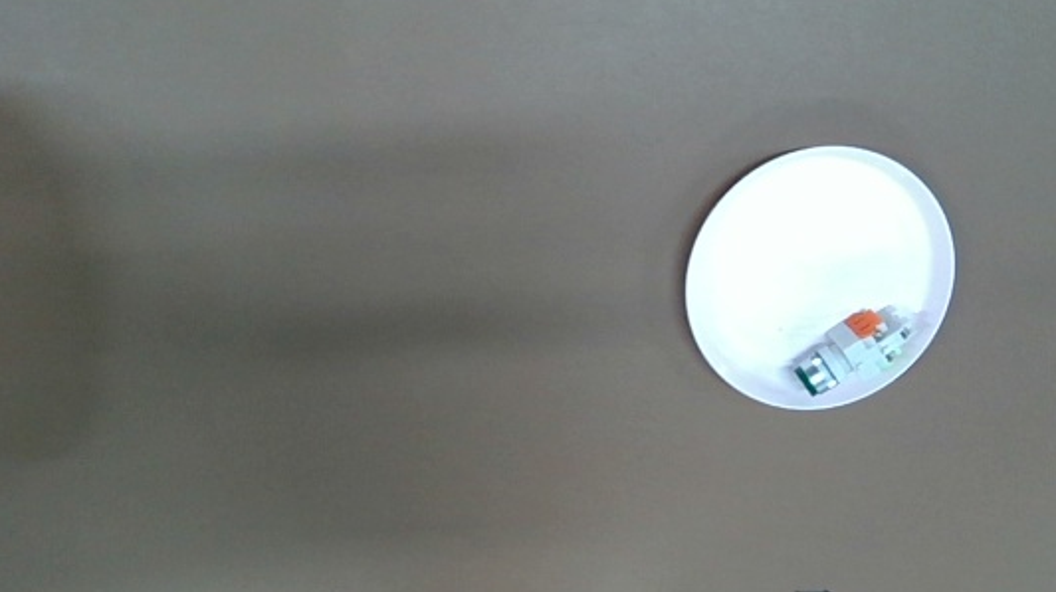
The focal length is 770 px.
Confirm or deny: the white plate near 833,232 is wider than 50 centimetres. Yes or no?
no

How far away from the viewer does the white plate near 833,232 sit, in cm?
51.8 centimetres

